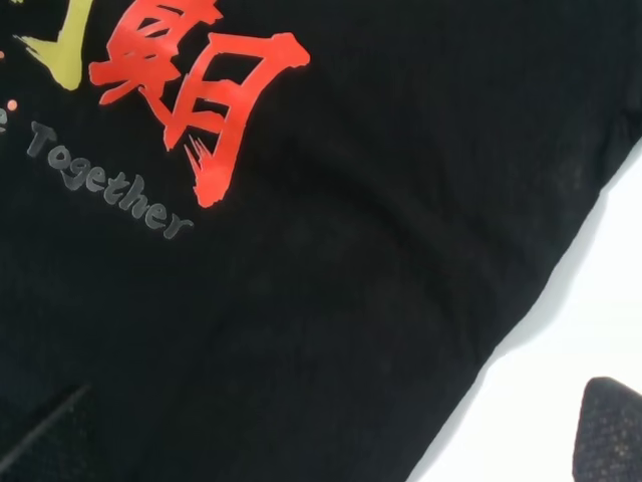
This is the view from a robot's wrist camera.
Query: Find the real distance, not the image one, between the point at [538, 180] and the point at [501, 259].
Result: Roughly 1.1 inches in a straight line.
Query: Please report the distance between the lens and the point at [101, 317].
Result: It's 8.9 inches away.
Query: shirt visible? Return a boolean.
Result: True
